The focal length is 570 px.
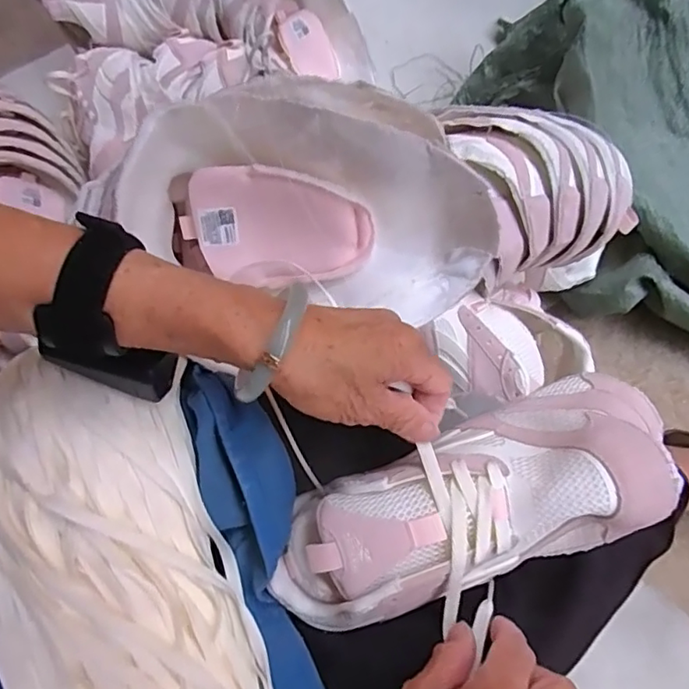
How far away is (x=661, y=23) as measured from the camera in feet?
2.088

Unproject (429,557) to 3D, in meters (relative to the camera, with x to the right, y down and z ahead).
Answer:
(0.047, 0.119, 0.319)

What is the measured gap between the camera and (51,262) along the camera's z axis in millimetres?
252

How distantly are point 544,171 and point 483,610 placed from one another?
1.182ft

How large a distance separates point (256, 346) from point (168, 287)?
0.048m

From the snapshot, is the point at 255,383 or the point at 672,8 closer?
the point at 255,383

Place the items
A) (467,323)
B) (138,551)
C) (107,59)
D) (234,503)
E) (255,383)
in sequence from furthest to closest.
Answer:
(107,59)
(467,323)
(234,503)
(138,551)
(255,383)

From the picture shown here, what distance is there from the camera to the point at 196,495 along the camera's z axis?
0.339 metres

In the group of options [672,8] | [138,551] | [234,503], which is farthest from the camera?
[672,8]

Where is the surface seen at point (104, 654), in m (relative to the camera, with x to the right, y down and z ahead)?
(-0.123, 0.159, 0.292)

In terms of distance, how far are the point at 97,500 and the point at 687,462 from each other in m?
0.571

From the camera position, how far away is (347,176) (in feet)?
1.125

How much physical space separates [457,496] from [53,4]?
792 millimetres

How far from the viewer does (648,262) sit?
660 millimetres

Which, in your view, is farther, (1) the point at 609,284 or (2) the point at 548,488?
(1) the point at 609,284

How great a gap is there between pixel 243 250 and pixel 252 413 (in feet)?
0.362

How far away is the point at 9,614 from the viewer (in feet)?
0.994

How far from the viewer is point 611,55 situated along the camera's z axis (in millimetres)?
643

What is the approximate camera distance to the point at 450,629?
324mm

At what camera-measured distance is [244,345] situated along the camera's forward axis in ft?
0.865

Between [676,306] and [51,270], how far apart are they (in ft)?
2.140

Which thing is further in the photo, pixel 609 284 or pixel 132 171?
pixel 609 284

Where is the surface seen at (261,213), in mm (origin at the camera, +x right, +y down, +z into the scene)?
(-54, -84, 368)
